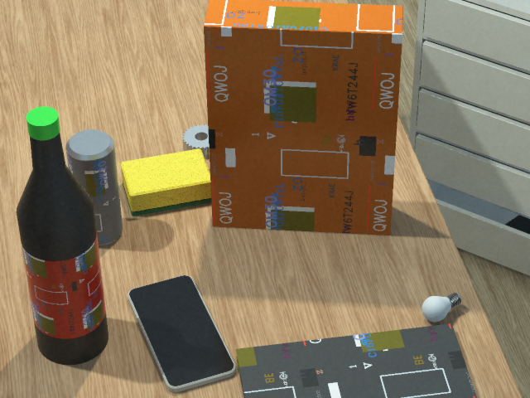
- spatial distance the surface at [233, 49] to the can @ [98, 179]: 0.2 m
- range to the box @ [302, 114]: 1.6 m
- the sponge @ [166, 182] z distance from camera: 1.7 m
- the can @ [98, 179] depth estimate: 1.6 m
